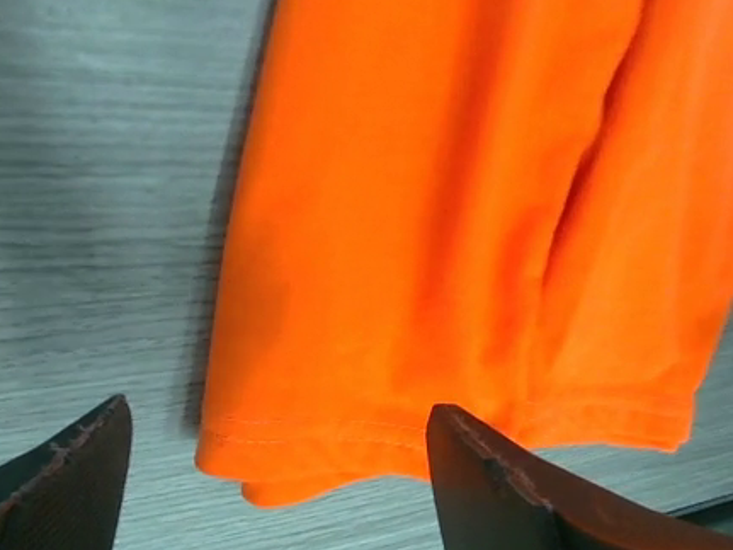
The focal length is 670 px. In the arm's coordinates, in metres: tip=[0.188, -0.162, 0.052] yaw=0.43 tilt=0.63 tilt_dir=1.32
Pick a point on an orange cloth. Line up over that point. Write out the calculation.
Orange cloth: at (529, 130)
Spot straight below the gripper: (235, 356)
Offset right in the picture ≈ 0.089 m
Offset up in the picture ≈ 0.054 m
Picture right, in the arm's axes = (cos(yaw), sin(yaw)) = (cos(0.43), sin(0.43)) = (0.909, 0.417)
Picture up, in the arm's axes = (-sin(yaw), cos(yaw)) = (-0.417, 0.909)
Move = offset right * picture right + offset up * picture up = 0.089 * (0.909, 0.417) + 0.054 * (-0.417, 0.909) = (0.058, 0.086) m
Target = tip + move = (0.188, -0.162) + (0.058, 0.086) = (0.246, -0.076) m
Length of the move = sqrt(0.058^2 + 0.086^2) = 0.104 m
Lined up to begin with (within 0.02 m)? 0.104 >= 0.02, so no
